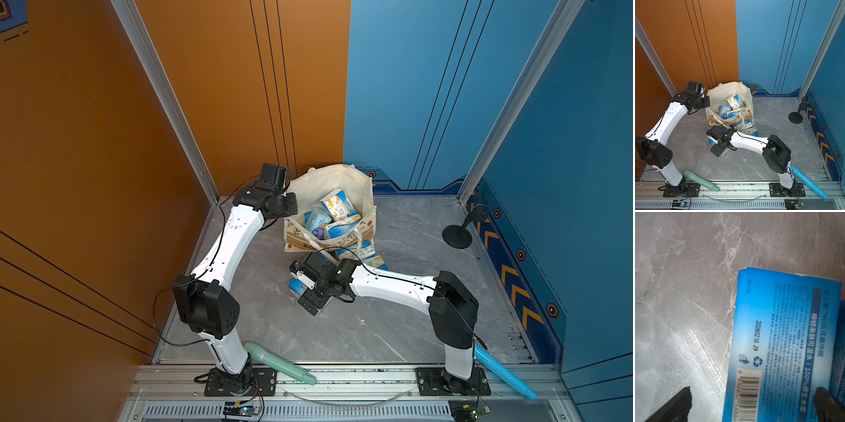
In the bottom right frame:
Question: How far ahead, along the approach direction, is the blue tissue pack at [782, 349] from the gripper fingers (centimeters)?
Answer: 1.5cm

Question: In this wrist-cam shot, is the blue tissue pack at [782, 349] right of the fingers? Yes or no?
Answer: yes

